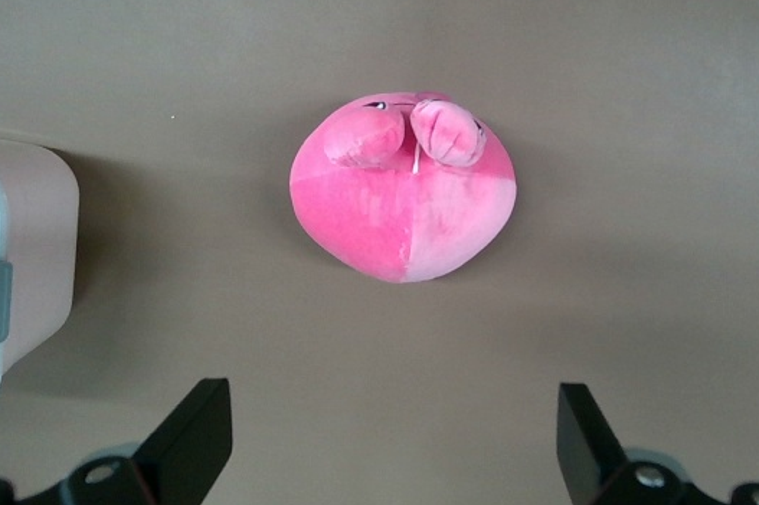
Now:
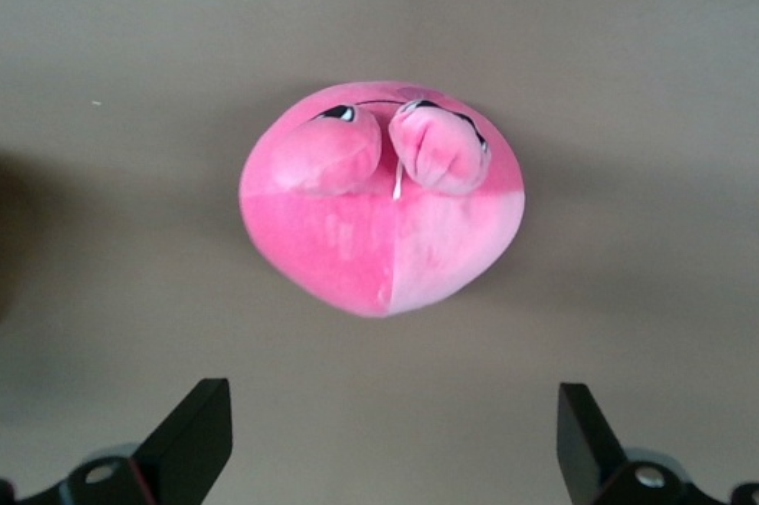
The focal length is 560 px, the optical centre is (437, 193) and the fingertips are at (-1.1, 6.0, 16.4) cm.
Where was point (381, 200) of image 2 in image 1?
[403, 174]
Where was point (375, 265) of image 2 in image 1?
[398, 227]
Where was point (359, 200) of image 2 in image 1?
[386, 175]
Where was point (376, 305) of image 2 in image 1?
[398, 263]
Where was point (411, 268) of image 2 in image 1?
[425, 230]
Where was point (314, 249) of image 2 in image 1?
[350, 217]
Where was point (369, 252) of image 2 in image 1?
[393, 217]
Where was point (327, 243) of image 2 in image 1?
[360, 212]
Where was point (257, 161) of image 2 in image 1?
[306, 151]
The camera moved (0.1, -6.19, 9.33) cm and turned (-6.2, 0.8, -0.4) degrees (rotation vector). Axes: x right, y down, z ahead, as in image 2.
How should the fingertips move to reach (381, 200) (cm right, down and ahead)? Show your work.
Same point in image 1: (403, 174)
Lens distortion: small
Without the rotation = (403, 174) rotated by (6.2, -0.8, 0.4) degrees = (395, 113)
Parallax in y = 113 - 200 = -87 px
Pixels from centre = 113 - 193 = -80 px
Depth = (focal length * move down - pixels from centre * move ahead) / parallax = (560 * (-6.19) - (-80) * 9.33) / (-87) = (-3466.4 - (-746.4)) / (-87) = -2720 / (-87) = 31.3 cm
Right of the camera = (x - centre x) * depth / focal length = (381 - 437) * 31.3 / 560 = -3.1 cm
Down from the camera = (y - centre y) * depth / focal length = (200 - 193) * 31.3 / 560 = 0.4 cm
Offset = (right, down, depth) - fingertips = (-3.1, 0.4, 31.3) - (-1.1, 6.0, 16.4) = (-2.0, -5.6, 14.9) cm
Would closing now pinch that exact spot? no
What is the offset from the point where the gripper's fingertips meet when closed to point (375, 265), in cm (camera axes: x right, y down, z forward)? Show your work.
Same point in image 1: (398, 227)
Lens distortion: small
Without the rotation = (398, 227) rotated by (6.2, -0.8, 0.4) degrees = (390, 166)
Parallax in y = 166 - 265 = -99 px
Pixels from centre = 166 - 193 = -27 px
Depth = (focal length * move down - pixels from centre * move ahead) / parallax = (560 * (-6.19) - (-27) * 9.33) / (-99) = (-3466.4 - (-251.91)) / (-99) = -3214.49 / (-99) = 32.5 cm
Right of the camera = (x - centre x) * depth / focal length = (375 - 437) * 32.5 / 560 = -3.6 cm
Down from the camera = (y - centre y) * depth / focal length = (265 - 193) * 32.5 / 560 = 4.2 cm
Offset = (right, down, depth) - fingertips = (-3.6, 4.2, 32.5) - (-1.1, 6.0, 16.4) = (-2.5, -1.8, 16.1) cm
Would closing now pinch that exact spot? no
